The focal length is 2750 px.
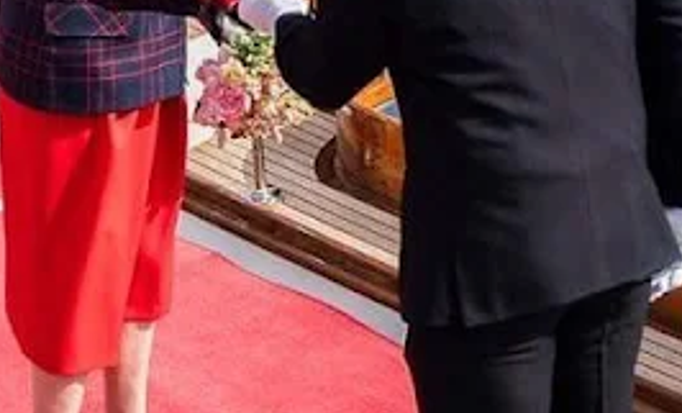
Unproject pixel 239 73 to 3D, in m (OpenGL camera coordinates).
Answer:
(-0.16, 0.21, -4.33)

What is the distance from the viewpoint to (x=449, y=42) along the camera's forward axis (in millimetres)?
3213

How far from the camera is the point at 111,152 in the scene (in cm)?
401

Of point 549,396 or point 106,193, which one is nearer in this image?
point 549,396

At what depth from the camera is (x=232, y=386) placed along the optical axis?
498 centimetres

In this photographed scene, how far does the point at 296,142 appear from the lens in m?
5.75

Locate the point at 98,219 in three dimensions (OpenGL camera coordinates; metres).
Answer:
(-0.36, -0.02, -4.04)

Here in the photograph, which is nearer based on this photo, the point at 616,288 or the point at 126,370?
the point at 616,288

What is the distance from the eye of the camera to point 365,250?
5.27 m

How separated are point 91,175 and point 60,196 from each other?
55 millimetres

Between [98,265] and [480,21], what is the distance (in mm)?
1054

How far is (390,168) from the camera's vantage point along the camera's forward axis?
5.38 meters

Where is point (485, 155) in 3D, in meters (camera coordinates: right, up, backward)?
(0.17, 0.06, -3.23)

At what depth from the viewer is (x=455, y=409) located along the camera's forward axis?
3.35 metres

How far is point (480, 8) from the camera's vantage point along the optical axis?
320cm

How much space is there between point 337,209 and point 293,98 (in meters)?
0.77

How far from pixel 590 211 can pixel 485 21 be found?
10.5 inches

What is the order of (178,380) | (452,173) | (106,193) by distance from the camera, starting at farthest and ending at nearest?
(178,380) > (106,193) > (452,173)

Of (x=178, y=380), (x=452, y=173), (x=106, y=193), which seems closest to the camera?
(x=452, y=173)

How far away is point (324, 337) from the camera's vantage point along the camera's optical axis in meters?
5.16

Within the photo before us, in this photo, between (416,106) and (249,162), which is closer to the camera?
(416,106)

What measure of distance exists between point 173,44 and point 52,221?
315mm

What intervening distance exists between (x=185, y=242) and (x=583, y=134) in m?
2.38
